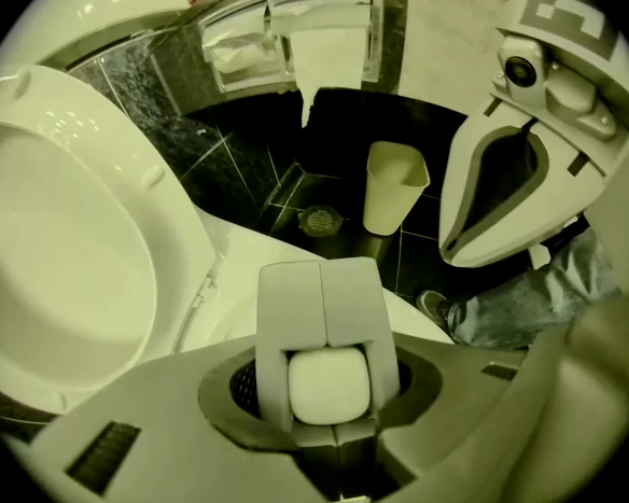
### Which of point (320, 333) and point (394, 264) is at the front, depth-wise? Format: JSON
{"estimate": "point (320, 333)"}

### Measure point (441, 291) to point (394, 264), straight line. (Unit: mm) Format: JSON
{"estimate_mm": 227}

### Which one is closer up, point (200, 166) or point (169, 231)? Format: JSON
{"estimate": "point (169, 231)"}

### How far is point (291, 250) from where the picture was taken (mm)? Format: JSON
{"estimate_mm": 271}

